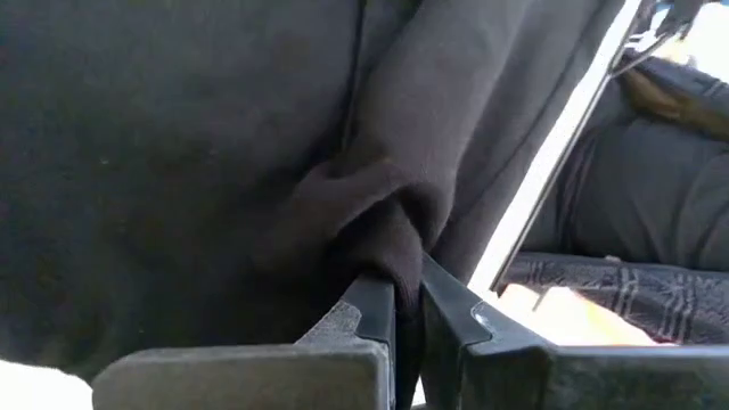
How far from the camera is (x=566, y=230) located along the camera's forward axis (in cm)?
75.9

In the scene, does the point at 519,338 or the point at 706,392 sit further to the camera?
the point at 519,338

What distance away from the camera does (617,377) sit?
0.035 metres

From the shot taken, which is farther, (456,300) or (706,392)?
(456,300)

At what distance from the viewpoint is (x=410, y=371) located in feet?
0.287

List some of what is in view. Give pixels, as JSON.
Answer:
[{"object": "black cloth", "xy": [387, 240]}]

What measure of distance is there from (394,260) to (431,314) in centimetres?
1.9

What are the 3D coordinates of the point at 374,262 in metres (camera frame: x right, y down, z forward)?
(0.002, 0.014, 0.093)

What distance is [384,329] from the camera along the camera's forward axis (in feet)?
0.208

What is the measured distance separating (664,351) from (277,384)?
3.7cm

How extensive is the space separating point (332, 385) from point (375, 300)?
0.039 meters

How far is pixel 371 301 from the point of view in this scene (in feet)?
0.243

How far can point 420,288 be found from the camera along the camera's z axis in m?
0.084

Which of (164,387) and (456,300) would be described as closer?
(164,387)

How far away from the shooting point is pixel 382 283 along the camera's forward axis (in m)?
0.084

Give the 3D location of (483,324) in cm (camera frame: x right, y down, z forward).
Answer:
(2.0, 2.0, 6.5)

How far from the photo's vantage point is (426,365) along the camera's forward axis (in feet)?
0.263
